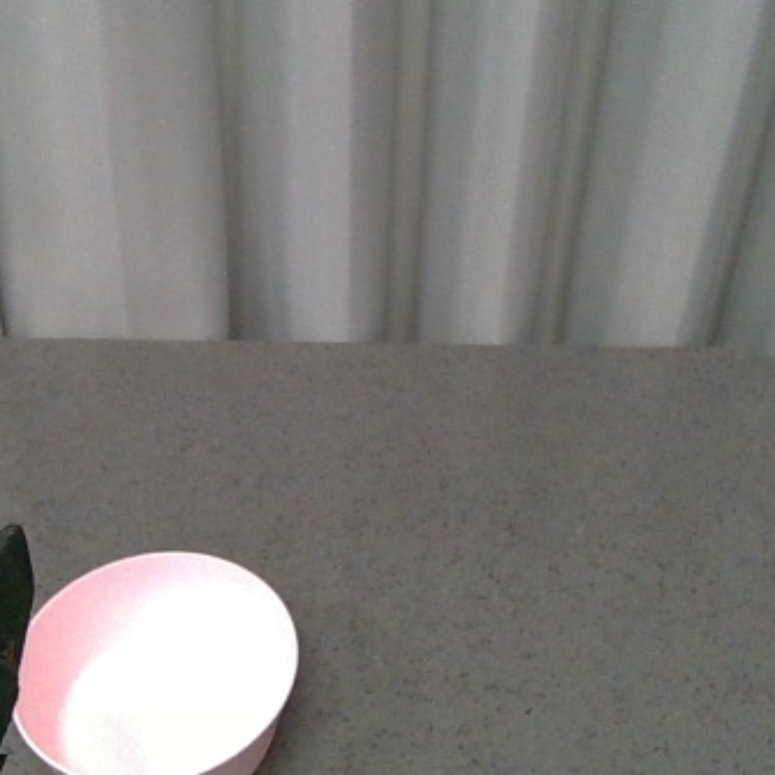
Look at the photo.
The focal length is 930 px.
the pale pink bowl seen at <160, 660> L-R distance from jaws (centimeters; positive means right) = -8
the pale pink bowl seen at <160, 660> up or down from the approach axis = down
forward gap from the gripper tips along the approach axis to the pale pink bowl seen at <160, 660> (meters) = 0.23
